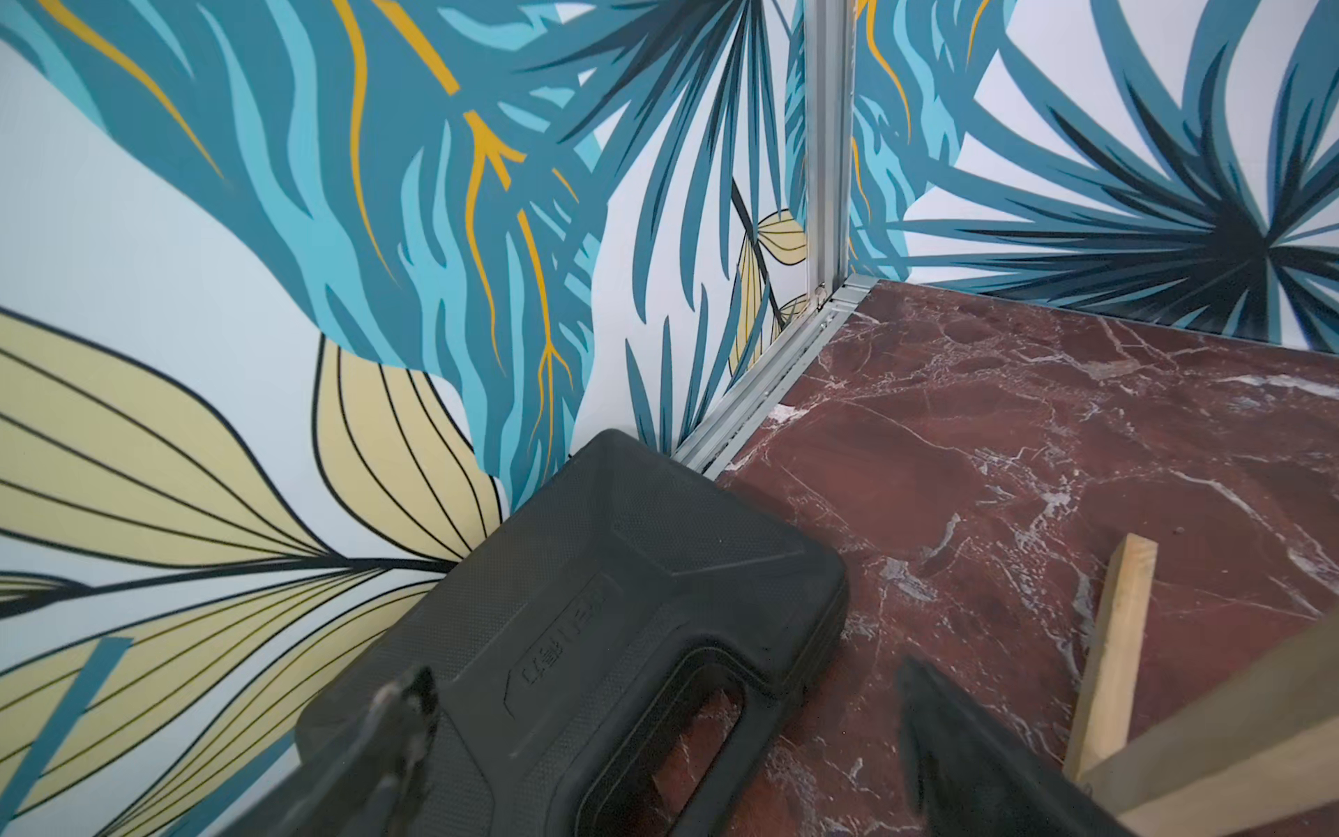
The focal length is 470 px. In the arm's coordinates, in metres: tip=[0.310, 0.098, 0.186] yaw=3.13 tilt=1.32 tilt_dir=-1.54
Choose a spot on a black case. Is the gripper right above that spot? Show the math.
Black case: at (615, 579)
Spot straight below the gripper: below the picture
Offset right in the picture ≈ -0.047 m
Offset up in the picture ≈ 0.093 m
Picture right, in the arm's axes = (cos(yaw), sin(yaw)) = (cos(3.13), sin(3.13)) = (-1.000, 0.012)
Picture up, in the arm's axes = (-sin(yaw), cos(yaw)) = (-0.012, -1.000)
Move = offset right × picture right + offset up × picture up = -0.047 × (-1.000, 0.012) + 0.093 × (-0.012, -1.000) = (0.046, -0.094) m
New position = tip + move = (0.310, 0.098) + (0.046, -0.094) = (0.356, 0.004) m
Length of the move = √(0.046² + (-0.094)²) = 0.105 m
Lined up (within 0.02 m)? 0.105 ≥ 0.02, so no
